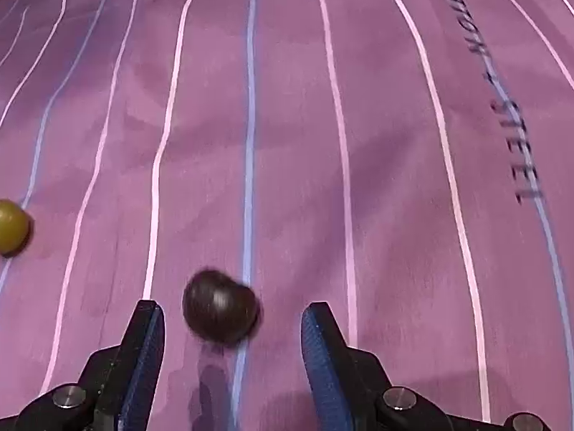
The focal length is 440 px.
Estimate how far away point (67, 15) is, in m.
0.32
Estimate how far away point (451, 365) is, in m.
0.13
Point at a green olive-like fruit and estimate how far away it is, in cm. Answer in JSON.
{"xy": [6, 226], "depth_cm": 19.8}
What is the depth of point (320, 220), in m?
0.17
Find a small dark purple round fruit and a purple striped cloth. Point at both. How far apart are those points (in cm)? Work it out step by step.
Small dark purple round fruit: pixel (221, 310), depth ≈ 15.0 cm
Purple striped cloth: pixel (281, 84), depth ≈ 21.8 cm
Gap in the image plane ≈ 10.1 cm
Depth gap = 21.8 − 15.0 = 6.8 cm
Total distance = √(gap in the image plane² + depth gap²) = √(10.1² + 6.8²) = 12.2 cm
